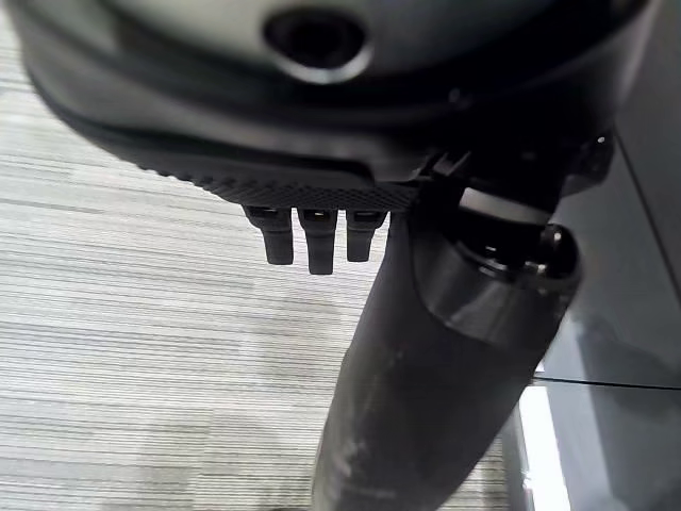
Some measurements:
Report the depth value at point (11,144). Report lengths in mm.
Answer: About 611 mm
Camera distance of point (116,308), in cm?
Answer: About 52.1 cm
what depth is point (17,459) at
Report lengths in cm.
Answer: About 42.4 cm
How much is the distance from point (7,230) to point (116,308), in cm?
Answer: About 25.2 cm
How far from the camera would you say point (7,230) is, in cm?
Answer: About 54.8 cm
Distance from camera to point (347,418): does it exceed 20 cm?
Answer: No
